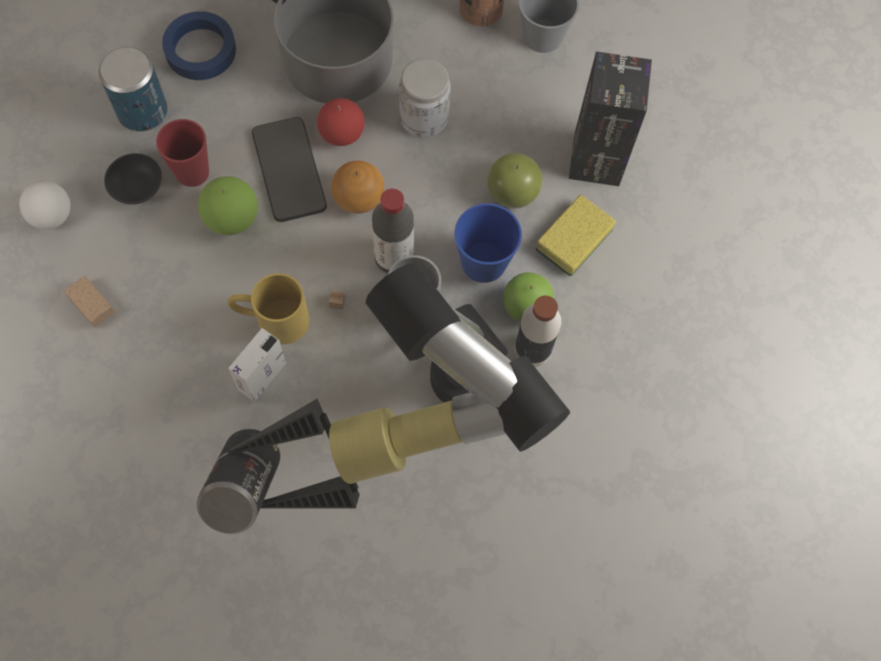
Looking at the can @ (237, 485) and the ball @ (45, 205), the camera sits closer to the can.
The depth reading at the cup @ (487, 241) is 1.6 metres.
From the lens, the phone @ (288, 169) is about 1.6 metres away.
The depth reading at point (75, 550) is 1.4 metres.
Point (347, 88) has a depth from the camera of 1.6 metres.
